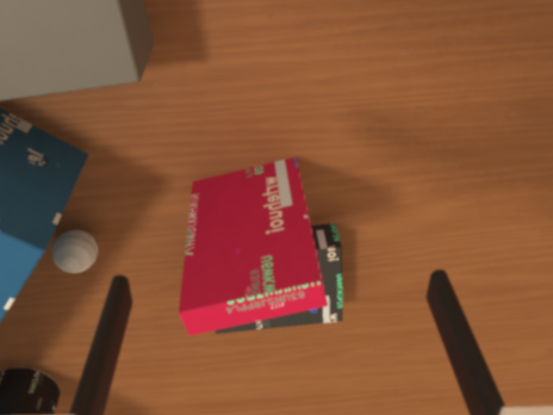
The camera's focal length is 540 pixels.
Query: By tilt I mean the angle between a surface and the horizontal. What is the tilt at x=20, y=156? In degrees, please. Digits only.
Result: 90
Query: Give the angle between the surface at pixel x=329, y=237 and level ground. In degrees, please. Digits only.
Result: 90
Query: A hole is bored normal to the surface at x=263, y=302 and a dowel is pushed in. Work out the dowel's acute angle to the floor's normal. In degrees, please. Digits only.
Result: 1
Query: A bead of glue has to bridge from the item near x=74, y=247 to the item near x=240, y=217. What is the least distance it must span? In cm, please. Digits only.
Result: 7
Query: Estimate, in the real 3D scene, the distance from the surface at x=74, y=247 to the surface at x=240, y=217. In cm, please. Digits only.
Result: 11
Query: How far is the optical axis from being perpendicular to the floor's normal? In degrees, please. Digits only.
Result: 55
